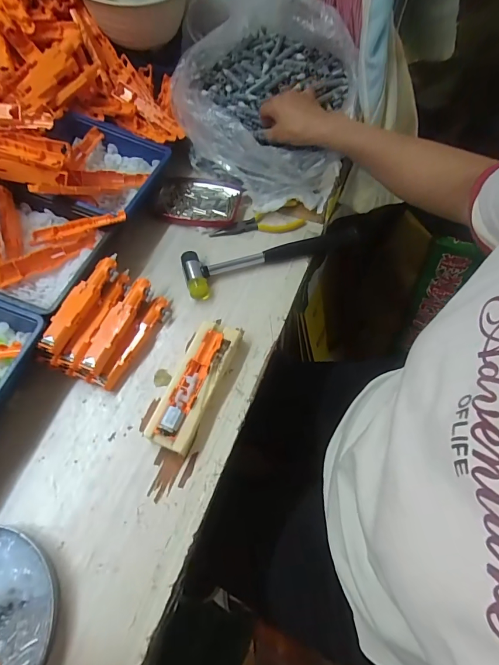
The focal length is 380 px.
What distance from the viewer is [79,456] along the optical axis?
1.272 ft

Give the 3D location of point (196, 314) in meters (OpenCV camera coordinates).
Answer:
(-0.064, -0.023, 0.457)

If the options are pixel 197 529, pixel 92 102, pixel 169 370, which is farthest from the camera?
pixel 92 102

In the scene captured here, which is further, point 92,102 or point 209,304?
point 92,102

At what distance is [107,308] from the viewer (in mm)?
418

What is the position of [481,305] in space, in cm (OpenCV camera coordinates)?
(16.3, -2.0, 26.5)

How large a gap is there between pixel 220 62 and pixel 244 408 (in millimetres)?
524

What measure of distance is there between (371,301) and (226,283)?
1.462 ft

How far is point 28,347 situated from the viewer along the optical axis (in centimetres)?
37.8

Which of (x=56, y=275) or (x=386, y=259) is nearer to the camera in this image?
(x=56, y=275)

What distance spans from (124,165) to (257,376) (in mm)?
366

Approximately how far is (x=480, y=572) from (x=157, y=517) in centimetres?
26.4

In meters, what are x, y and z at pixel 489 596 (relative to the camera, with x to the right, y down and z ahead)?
(0.110, 0.120, 0.181)

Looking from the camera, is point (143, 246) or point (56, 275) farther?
point (143, 246)

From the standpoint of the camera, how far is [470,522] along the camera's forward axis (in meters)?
0.207

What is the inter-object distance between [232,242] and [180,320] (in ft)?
0.426

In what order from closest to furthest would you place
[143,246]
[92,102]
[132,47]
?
[143,246] < [92,102] < [132,47]

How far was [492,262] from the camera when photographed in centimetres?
27.4

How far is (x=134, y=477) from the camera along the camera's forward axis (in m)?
0.376

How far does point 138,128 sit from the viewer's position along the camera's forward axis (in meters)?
0.544

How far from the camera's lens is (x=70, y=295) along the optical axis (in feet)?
1.314

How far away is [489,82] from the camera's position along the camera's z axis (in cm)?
66.0

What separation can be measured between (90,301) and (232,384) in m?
0.178
